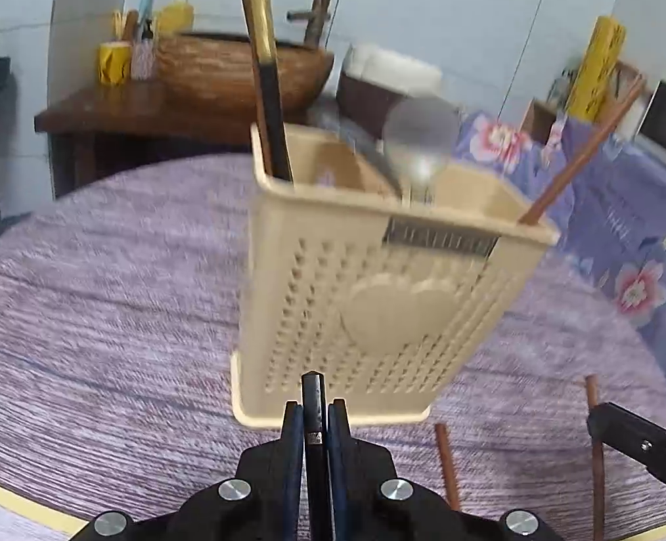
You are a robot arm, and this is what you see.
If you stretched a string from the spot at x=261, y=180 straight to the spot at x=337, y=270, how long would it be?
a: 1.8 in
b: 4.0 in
a

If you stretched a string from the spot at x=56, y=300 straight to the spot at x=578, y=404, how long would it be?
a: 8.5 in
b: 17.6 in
b

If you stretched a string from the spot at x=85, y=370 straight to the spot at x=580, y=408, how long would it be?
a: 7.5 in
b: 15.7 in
b

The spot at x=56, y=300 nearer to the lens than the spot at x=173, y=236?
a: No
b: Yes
b

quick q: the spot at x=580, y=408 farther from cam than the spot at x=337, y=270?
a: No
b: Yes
b

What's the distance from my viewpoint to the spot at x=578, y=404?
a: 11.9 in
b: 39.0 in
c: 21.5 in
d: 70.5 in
a

